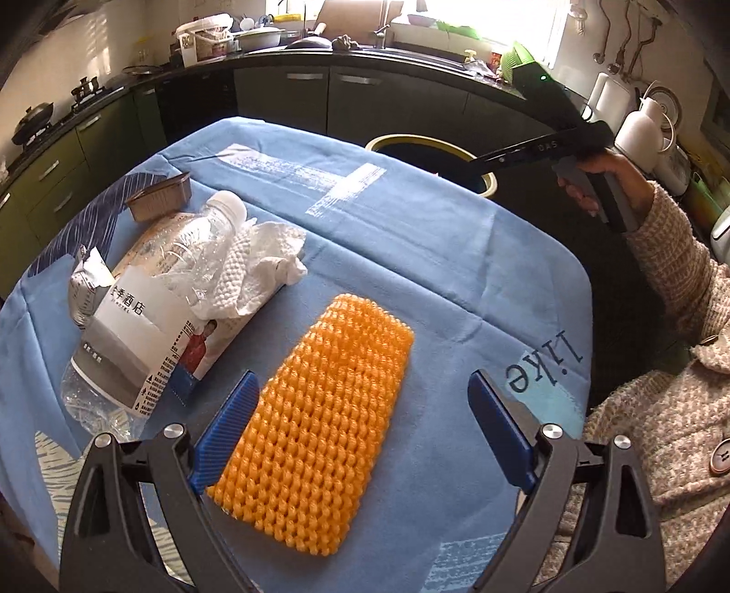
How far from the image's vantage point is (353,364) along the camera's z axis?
0.142m

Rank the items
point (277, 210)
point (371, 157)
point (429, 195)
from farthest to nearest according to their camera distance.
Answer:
point (371, 157)
point (429, 195)
point (277, 210)

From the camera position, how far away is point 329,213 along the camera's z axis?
241 millimetres

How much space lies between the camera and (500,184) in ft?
2.290

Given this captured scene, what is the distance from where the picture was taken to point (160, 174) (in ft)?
0.830

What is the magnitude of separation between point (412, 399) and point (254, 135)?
0.374 meters

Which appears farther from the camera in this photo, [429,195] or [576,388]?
[429,195]

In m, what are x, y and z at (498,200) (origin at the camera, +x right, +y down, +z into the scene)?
(0.413, -0.296, 0.740)

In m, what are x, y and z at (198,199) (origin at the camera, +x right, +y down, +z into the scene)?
(-0.170, -0.103, 0.242)

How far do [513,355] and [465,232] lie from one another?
4.92 inches

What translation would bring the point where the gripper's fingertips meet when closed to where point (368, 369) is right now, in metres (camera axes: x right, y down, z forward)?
(0.004, 0.002, 0.013)

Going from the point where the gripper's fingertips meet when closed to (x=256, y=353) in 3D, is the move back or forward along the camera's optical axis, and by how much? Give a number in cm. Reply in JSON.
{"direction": "forward", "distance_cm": 3.1}

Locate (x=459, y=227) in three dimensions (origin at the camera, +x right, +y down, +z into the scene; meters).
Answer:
(0.092, -0.067, 0.248)

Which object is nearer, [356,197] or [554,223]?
[356,197]

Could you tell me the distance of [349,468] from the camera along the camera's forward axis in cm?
11.4

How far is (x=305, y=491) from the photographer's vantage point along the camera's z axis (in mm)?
104

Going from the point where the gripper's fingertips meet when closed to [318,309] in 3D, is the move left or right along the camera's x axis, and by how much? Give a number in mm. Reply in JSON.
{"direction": "left", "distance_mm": 29}

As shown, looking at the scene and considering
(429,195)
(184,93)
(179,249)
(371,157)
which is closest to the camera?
(179,249)

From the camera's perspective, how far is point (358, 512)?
11.5cm

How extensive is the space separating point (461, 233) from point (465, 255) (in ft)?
0.091

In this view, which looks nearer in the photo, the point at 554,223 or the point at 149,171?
the point at 149,171

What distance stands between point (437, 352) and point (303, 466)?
107 millimetres

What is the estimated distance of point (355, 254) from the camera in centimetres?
21.5

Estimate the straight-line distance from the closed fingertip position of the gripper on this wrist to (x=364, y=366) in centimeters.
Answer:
1.3

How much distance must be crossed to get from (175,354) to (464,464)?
0.171 metres

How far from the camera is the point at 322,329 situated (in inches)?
5.94

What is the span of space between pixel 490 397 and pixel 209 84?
1262 millimetres
